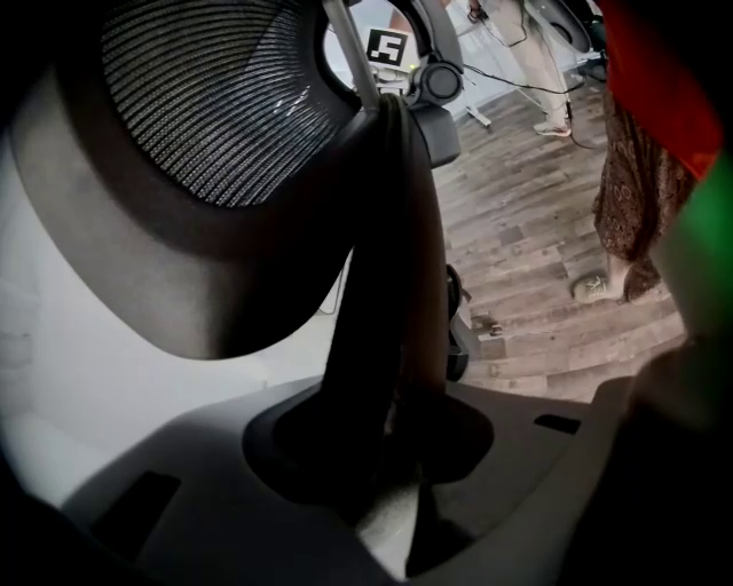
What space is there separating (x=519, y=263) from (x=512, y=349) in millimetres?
455

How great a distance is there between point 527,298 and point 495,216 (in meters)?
0.560

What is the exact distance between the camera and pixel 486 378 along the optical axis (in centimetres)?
71.2

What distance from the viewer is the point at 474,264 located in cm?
94.0

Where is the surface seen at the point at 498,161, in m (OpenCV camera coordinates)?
(1.015, -1.002, 0.945)

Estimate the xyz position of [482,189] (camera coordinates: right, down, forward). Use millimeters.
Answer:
(843, -747, 1009)

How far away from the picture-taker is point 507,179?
87.5cm

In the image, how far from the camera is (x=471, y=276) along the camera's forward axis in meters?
0.938

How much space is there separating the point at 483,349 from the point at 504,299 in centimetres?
28.6

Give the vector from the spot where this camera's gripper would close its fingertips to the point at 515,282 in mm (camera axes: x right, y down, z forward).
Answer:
(776, -105, 633)

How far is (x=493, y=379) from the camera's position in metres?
0.688

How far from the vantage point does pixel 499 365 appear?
0.687m

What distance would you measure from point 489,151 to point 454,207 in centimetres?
65.3

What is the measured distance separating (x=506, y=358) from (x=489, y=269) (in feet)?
1.622

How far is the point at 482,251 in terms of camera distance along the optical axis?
92.4cm

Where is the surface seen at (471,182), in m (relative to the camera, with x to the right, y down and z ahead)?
(0.815, -0.856, 1.095)

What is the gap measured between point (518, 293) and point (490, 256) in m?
0.271

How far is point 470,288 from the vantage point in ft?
3.034

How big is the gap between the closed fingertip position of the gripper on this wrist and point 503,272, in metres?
1.030

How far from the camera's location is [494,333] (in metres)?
0.759
